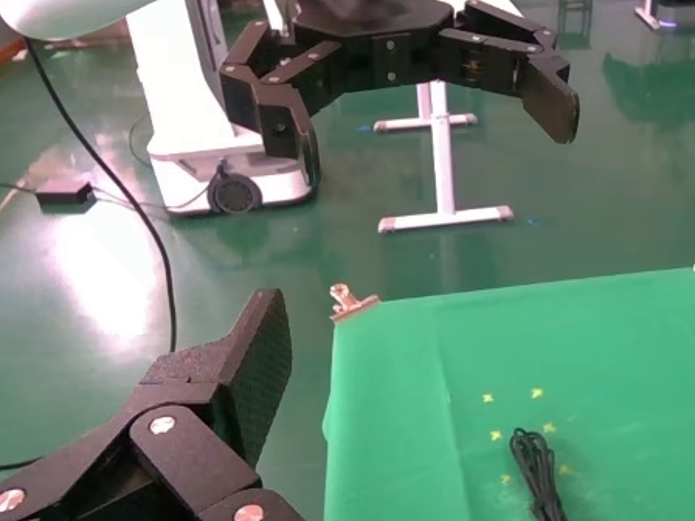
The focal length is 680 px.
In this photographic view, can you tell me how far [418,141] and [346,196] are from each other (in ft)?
1.126

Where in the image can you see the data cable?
[548, 503]

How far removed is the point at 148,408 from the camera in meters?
0.112

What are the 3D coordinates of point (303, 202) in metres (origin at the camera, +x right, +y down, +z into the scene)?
(-0.092, -0.129, 1.545)

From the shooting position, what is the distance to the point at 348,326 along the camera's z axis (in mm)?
925

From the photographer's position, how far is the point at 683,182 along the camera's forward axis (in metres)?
1.409

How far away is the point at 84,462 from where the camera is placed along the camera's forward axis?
10.0cm

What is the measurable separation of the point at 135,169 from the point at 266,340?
180.8cm

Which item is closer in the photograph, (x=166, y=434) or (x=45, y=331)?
(x=166, y=434)

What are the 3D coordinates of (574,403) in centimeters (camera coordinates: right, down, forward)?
(26.3, 16.7, 75.2)

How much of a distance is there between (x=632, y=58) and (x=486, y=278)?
1425mm

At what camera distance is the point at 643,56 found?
7.147ft

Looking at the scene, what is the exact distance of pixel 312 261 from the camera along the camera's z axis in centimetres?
131.9

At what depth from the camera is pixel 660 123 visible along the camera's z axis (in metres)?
1.704

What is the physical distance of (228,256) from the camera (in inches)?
53.83

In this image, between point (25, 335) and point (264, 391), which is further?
point (25, 335)

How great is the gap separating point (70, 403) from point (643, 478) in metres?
0.798

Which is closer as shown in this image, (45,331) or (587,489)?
(587,489)
